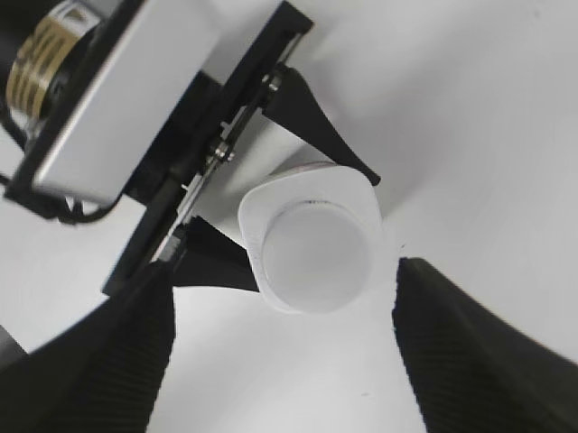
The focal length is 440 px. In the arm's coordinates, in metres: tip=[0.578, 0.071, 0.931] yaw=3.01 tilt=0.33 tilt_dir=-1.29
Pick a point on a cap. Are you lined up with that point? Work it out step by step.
Cap: at (315, 255)
Spot straight below the gripper: (297, 261)
Offset right in the image ≈ 0.006 m
Offset up in the image ≈ 0.002 m
Image right, in the arm's axes = (cos(yaw), sin(yaw)) = (cos(3.01), sin(3.01)) = (-0.991, 0.131)
Image up, in the arm's axes = (-sin(yaw), cos(yaw)) = (-0.131, -0.991)
Move = offset right × image right + offset up × image up = 0.006 × (-0.991, 0.131) + 0.002 × (-0.131, -0.991) = (-0.006, -0.001) m
New position = tip + move = (0.578, 0.071) + (-0.006, -0.001) = (0.572, 0.070) m
Length of the move = √((-0.006)² + (-0.001)²) = 0.006 m
Lined up (within 0.02 m)? 0.006 < 0.02, so yes
